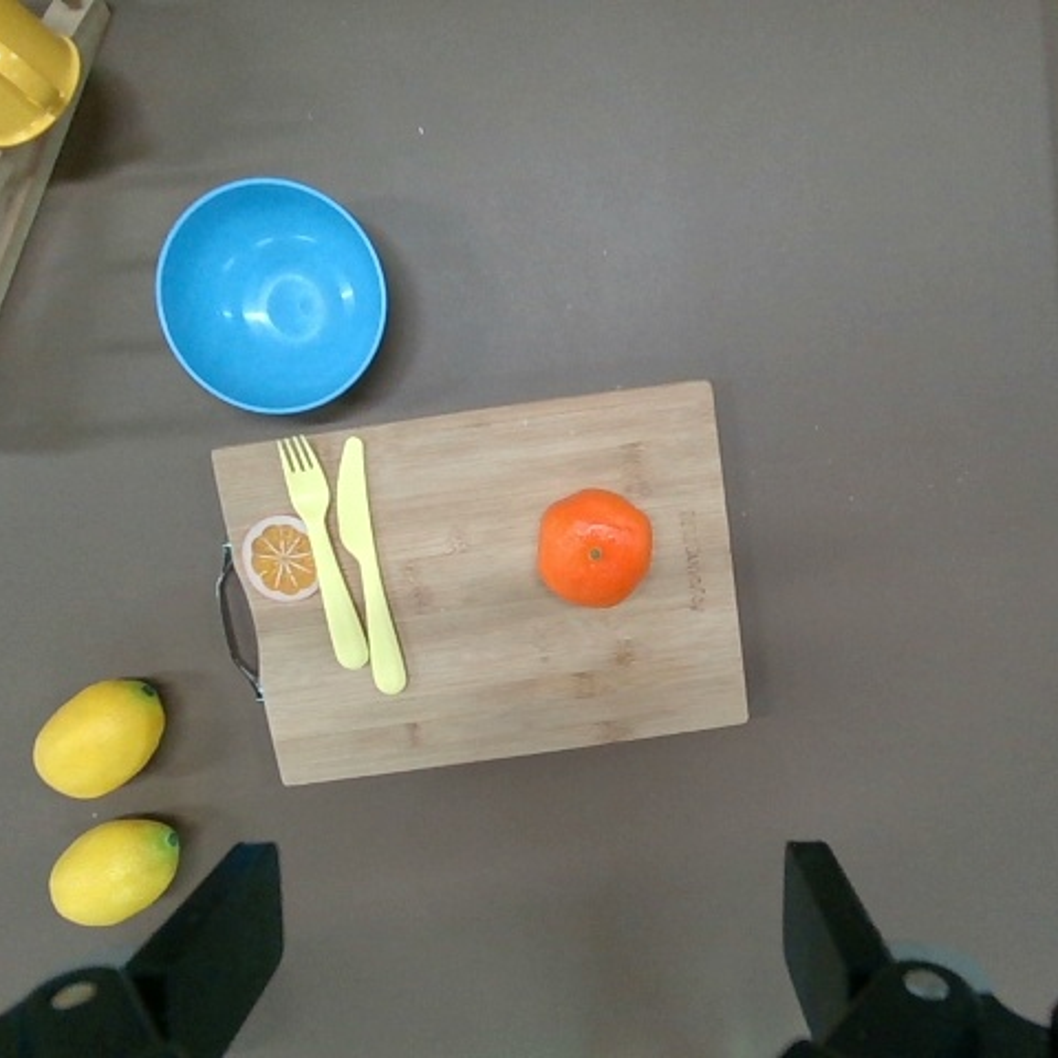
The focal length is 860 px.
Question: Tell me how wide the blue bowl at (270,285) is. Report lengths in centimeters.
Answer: 13.2

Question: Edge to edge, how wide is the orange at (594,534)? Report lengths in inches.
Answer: 2.7

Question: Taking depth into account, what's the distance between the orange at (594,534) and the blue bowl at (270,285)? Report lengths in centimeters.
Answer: 25.9

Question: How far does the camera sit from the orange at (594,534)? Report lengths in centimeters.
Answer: 51.2

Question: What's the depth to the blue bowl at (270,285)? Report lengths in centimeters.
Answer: 53.6

